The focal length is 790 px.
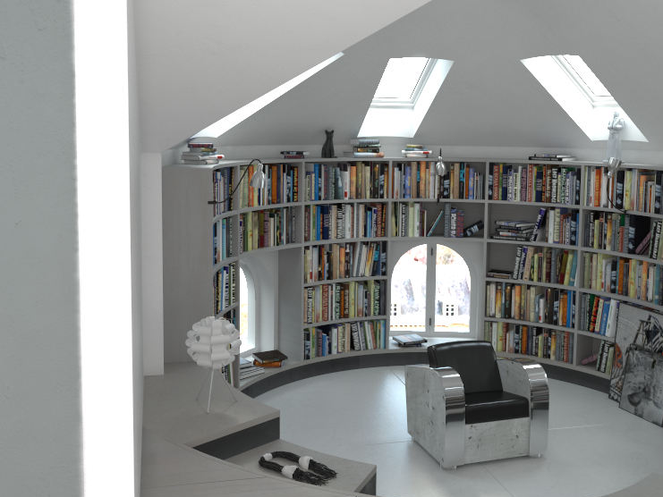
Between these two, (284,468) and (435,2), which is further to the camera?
(435,2)

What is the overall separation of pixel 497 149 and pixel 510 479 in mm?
3533

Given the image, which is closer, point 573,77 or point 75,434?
point 75,434

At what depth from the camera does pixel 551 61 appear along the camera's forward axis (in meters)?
6.73

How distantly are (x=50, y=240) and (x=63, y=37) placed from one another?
643 millimetres

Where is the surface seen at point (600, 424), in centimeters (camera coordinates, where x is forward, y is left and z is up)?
(641, -216, -141)

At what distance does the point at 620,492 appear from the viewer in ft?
15.9

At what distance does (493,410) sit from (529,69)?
286cm

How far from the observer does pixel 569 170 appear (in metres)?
7.28

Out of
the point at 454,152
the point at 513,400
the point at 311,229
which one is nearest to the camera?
the point at 513,400

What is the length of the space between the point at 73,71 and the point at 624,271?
18.4 feet

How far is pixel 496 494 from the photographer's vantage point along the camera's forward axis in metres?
5.19

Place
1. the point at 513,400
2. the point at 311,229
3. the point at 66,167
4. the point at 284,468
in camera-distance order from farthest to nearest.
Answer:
the point at 311,229 → the point at 513,400 → the point at 284,468 → the point at 66,167

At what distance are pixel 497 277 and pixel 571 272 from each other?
0.70 m

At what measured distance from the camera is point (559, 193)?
7308 millimetres

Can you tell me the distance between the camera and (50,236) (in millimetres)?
2548

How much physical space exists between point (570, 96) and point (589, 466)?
125 inches

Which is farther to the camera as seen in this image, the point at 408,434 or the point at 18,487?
the point at 408,434

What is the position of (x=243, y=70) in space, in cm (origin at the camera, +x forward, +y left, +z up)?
(409, 46, 93)

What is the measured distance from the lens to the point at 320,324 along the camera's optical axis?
7.52 meters

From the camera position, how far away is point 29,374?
2.60m

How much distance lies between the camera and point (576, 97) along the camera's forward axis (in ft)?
23.0

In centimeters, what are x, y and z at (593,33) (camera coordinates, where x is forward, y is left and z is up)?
(552, -186, 152)
